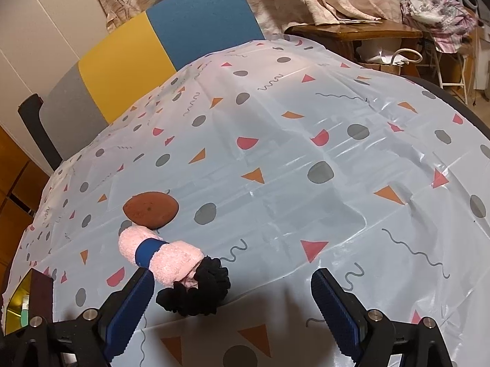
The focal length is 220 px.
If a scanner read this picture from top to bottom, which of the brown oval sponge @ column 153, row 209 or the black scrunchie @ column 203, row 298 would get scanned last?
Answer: The black scrunchie.
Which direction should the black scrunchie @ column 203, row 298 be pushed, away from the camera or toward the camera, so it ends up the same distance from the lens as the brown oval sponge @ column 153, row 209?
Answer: Away from the camera.
